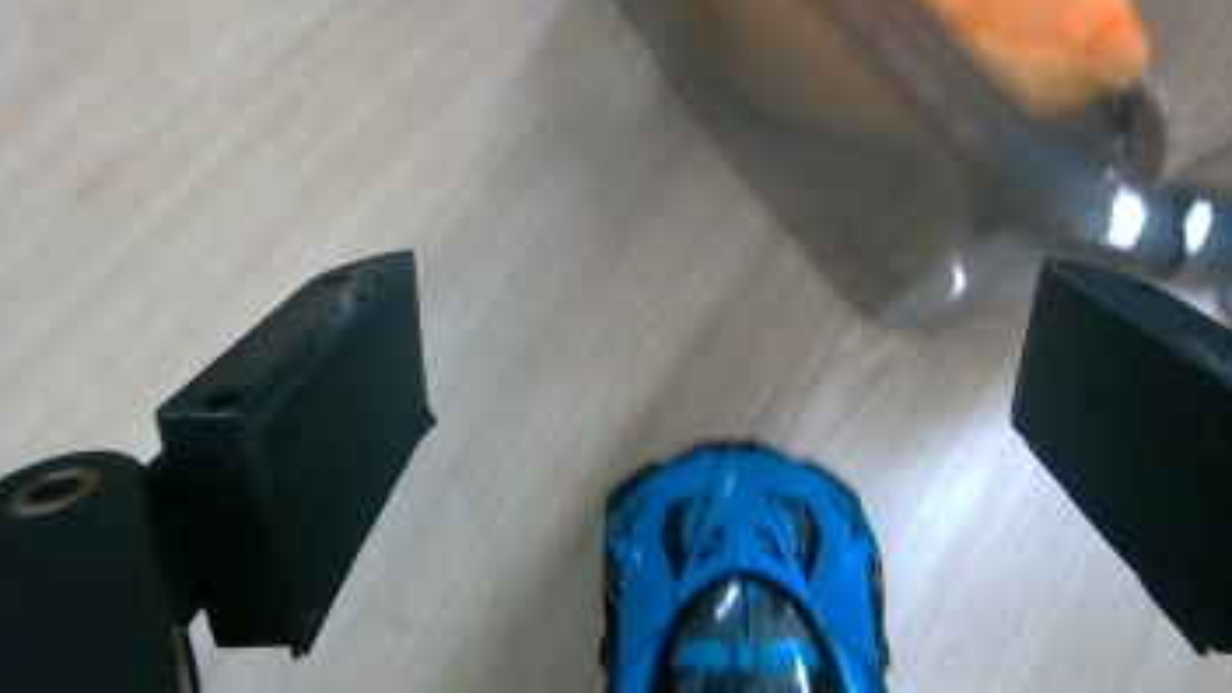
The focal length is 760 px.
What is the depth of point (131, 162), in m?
0.241
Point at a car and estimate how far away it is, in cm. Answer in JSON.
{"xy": [740, 544], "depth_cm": 18.1}
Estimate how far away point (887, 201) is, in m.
0.232
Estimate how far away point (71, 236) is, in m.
0.234
